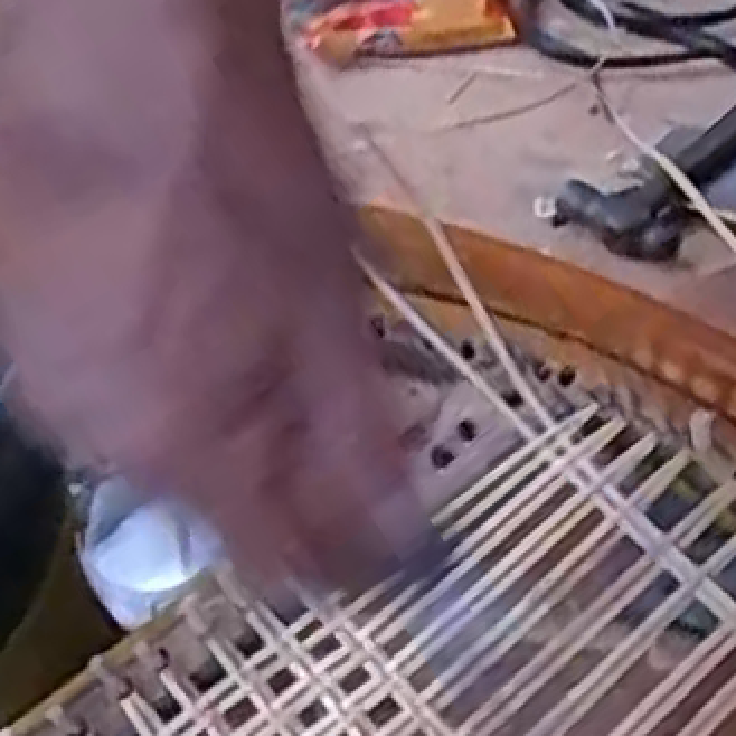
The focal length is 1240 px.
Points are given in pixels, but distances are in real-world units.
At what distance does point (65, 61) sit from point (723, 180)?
388mm

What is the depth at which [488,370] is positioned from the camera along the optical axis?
0.358 metres

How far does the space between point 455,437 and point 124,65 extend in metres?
0.178

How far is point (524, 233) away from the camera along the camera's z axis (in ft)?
1.724

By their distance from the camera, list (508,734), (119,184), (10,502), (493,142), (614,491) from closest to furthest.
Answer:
1. (119,184)
2. (508,734)
3. (614,491)
4. (10,502)
5. (493,142)

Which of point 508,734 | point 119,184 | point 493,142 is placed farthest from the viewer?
point 493,142

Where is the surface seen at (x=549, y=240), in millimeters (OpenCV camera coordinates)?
(77, -54, 523)

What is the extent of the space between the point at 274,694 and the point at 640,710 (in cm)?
9.0

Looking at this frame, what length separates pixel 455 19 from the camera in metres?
0.633

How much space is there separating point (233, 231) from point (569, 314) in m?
0.186

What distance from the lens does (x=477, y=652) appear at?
1.035 feet

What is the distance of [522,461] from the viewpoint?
1.121ft

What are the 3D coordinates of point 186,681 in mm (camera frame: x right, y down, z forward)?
(-46, 80, 322)

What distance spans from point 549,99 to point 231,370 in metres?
0.405

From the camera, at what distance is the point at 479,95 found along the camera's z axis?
60.4cm

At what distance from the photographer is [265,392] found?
21.1 centimetres

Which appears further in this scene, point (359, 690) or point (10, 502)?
point (10, 502)

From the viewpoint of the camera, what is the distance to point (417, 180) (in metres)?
0.557

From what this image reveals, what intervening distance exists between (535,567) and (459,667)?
33mm

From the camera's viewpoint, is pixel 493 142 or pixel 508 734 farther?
pixel 493 142

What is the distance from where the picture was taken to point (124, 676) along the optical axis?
1.060ft

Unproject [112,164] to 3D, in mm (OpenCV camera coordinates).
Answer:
(-40, -32, 195)

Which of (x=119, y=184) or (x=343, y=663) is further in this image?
(x=343, y=663)
